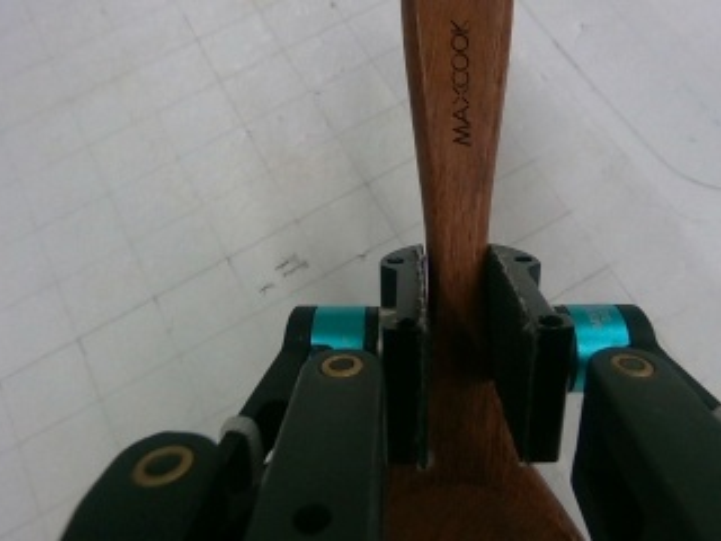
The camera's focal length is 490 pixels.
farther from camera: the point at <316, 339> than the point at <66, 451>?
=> no
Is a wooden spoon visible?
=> yes
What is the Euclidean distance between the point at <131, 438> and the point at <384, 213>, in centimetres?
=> 9.2 centimetres
